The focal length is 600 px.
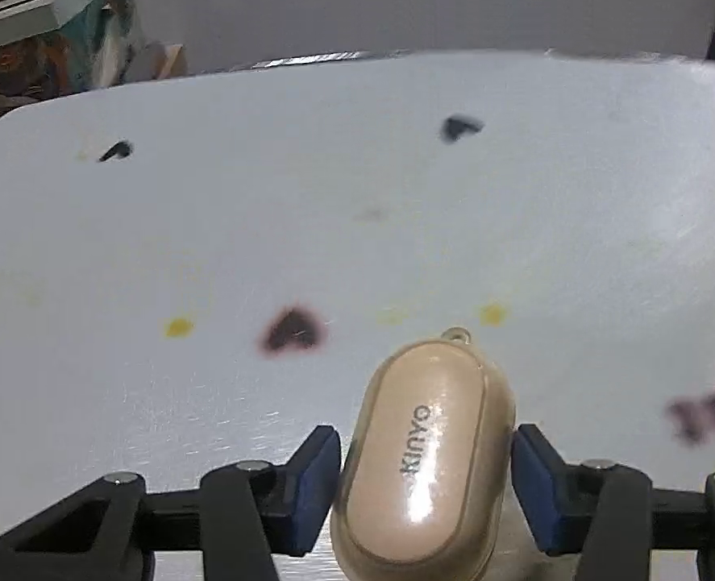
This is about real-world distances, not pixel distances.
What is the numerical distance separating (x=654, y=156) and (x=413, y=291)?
0.215 m

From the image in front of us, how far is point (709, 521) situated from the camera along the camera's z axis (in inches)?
3.15

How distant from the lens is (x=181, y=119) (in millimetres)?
443

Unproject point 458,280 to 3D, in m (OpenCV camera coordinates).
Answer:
(0.054, -0.005, 0.319)

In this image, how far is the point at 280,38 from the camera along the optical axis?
41.31 inches

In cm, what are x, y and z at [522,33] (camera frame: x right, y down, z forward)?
(30.5, -49.5, 104.7)

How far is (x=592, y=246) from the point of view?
1.082 ft

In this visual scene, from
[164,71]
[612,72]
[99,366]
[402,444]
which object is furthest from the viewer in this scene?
[164,71]

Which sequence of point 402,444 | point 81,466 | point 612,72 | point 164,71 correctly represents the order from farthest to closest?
point 164,71 > point 612,72 > point 81,466 > point 402,444

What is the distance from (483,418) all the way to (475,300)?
0.176 meters

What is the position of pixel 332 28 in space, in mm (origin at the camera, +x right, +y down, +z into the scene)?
(-55, -482, 1039)

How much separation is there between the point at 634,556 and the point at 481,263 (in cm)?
26.5

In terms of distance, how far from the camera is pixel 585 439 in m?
0.253

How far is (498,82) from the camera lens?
1.475 feet

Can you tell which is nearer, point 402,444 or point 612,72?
point 402,444

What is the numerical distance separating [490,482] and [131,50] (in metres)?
1.058

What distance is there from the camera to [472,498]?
12.7 centimetres

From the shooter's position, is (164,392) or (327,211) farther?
(327,211)

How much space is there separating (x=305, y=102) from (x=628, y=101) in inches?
10.04

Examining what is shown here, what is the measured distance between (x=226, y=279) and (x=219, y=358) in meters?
0.053

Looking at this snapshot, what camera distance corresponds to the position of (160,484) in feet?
0.830

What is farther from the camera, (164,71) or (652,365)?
(164,71)

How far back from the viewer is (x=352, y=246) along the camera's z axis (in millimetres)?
341
